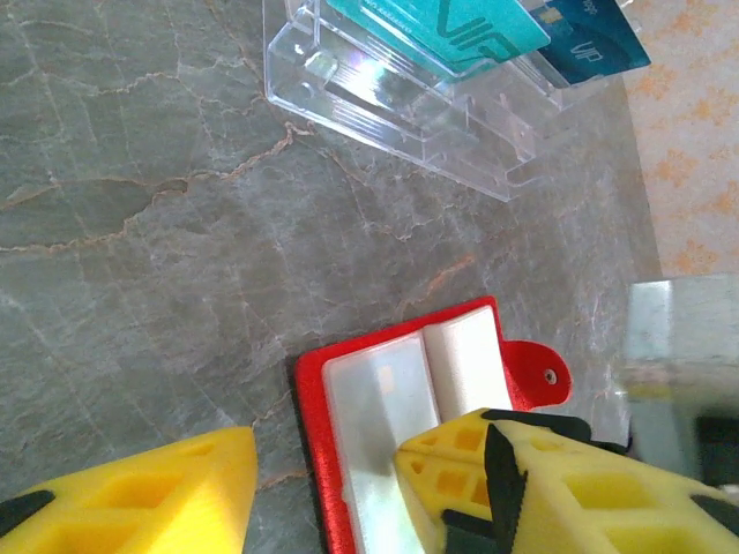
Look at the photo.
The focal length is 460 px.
Measured against the claw, the teal-green card at <450, 28> lies right.
The camera's distance to the teal-green card at <450, 28> comes out to 187 mm.
The dark blue card at <589, 47> sits 248 mm from the gripper's fingertips.
